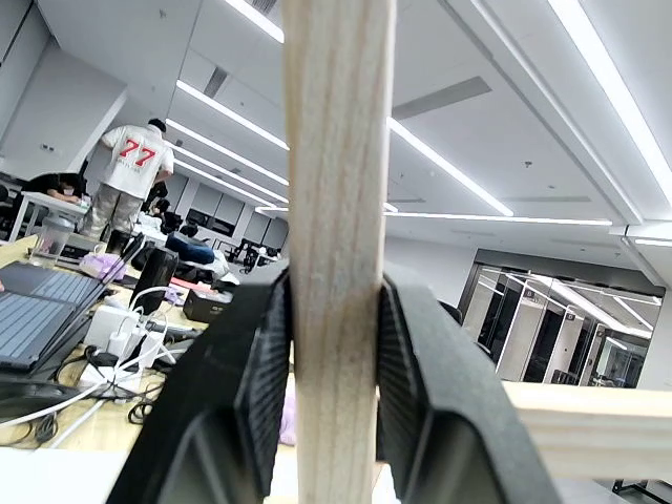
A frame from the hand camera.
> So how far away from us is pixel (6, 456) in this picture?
about 36.1 cm
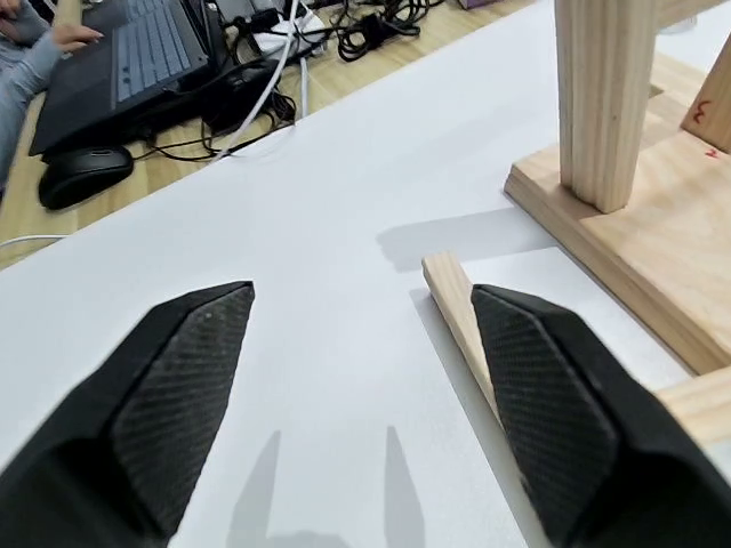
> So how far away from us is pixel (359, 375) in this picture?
about 22.3 cm
